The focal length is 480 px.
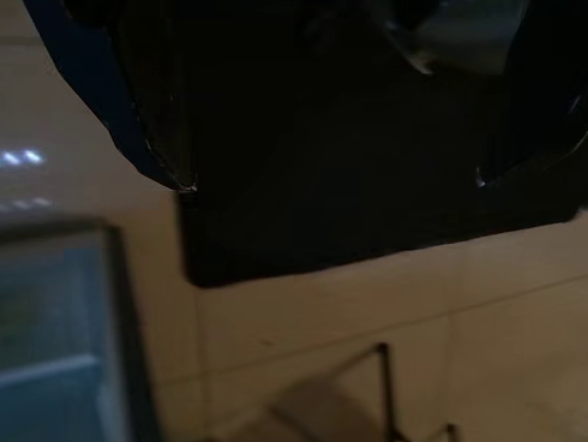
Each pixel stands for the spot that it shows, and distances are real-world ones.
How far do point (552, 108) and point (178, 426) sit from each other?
2.859 ft

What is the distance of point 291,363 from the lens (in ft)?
2.805

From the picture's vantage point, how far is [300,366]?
2.832 ft

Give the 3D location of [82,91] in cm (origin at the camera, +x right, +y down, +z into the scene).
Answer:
(-3.2, -2.0, 7.2)

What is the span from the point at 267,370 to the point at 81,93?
82.6 cm

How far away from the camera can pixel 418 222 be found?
83.3cm

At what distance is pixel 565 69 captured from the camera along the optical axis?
3.07 inches

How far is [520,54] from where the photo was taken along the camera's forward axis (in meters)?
0.093

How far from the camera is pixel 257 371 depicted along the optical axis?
84.2cm

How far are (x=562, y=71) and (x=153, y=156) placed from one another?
0.071 meters

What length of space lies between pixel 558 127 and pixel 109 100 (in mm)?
74

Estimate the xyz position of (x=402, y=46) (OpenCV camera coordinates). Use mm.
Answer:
(97, -156, 426)

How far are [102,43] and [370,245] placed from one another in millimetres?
787

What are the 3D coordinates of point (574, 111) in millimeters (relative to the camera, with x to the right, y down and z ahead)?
(46, -18, 78)

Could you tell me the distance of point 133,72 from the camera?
2.86 inches

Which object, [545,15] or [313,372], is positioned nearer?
[545,15]

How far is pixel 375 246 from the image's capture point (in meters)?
0.835

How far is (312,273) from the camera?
2.719 feet
